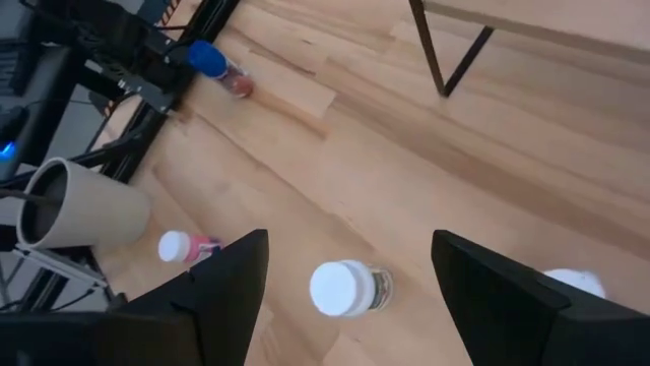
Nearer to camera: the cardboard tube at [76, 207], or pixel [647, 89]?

Pixel [647, 89] is closer to the camera.

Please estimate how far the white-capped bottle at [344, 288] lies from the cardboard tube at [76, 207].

About 40.4 cm, straight-line.

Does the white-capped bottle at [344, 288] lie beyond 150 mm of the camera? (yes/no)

Yes.

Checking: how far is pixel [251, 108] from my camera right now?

I'd say 51.1 cm.

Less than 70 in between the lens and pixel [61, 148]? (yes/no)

Yes.

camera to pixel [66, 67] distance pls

The depth is 80.3 cm.

